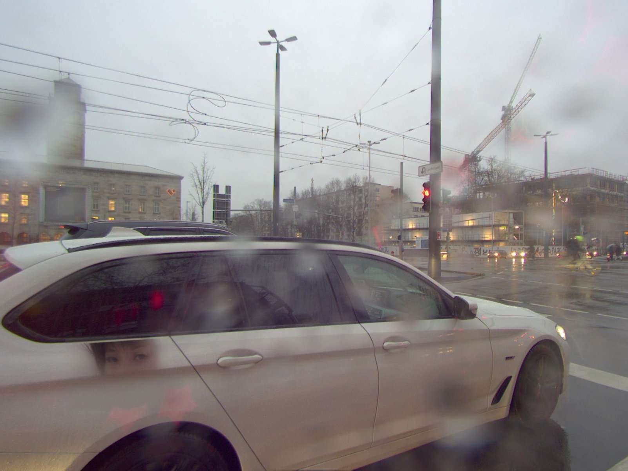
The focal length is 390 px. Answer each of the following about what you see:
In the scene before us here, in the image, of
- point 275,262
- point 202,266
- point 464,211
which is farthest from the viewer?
point 464,211

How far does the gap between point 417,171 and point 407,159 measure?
0.63 meters

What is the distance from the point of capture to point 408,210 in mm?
15147

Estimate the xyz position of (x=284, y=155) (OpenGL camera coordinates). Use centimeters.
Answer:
(-178, 460, -2323)

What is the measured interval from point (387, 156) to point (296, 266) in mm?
13367

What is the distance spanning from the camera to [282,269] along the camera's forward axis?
7.51 ft

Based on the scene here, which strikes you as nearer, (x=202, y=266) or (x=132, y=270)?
(x=132, y=270)

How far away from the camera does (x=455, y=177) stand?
14.4 m

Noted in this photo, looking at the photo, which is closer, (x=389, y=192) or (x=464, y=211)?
(x=389, y=192)

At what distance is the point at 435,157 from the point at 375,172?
7.63ft

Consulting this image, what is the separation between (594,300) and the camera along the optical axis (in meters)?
9.39

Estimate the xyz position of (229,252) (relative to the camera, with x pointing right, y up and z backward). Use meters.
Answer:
(-0.47, -0.09, -2.15)

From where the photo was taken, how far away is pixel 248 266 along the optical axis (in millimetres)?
2140

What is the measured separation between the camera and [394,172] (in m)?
15.2

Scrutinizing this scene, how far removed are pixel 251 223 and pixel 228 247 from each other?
0.89 feet

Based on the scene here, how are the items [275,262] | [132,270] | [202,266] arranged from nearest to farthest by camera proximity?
[132,270], [202,266], [275,262]

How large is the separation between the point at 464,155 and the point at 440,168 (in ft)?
3.11

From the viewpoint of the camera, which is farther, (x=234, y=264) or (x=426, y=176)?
(x=426, y=176)

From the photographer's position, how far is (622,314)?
7.64 m

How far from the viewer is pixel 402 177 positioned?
50.0 ft

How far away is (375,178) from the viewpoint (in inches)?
603

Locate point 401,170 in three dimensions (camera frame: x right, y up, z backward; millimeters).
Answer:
(3448, 2462, -15150)

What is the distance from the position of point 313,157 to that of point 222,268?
21.6 metres
